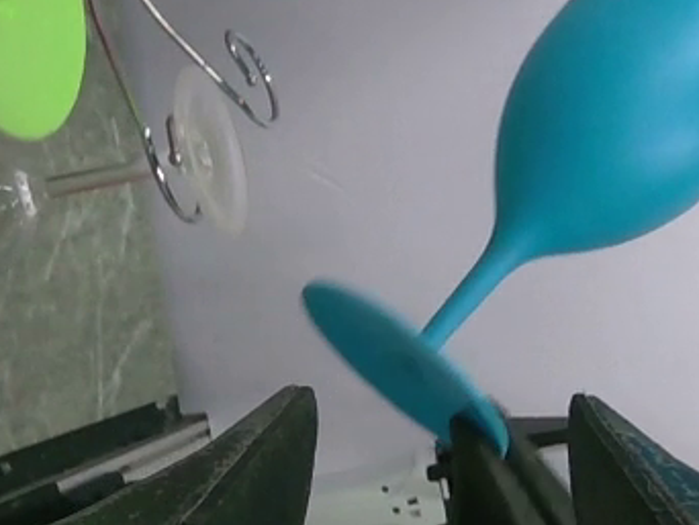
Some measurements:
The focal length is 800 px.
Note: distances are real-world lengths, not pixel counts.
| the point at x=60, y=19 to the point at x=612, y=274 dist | 70 centimetres. |
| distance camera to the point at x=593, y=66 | 23 centimetres. |
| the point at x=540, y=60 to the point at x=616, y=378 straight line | 68 centimetres. |
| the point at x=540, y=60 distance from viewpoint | 25 centimetres. |
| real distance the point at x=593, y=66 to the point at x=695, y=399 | 71 centimetres. |
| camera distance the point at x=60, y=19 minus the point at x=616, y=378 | -60 centimetres. |
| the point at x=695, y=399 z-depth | 84 centimetres. |
